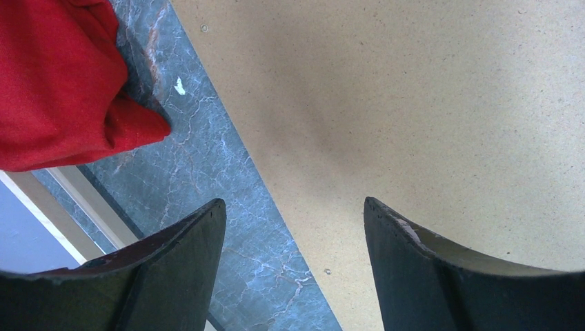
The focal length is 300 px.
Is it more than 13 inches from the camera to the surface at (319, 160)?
No
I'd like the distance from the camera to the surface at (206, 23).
6.4 inches
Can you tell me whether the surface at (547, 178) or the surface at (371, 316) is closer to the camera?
The surface at (547, 178)
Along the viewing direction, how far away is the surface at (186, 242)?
3.7 inches
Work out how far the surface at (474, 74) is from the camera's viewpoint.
5.5 inches
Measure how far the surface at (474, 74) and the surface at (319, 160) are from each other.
3.5 inches
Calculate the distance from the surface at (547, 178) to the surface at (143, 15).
9.4 inches
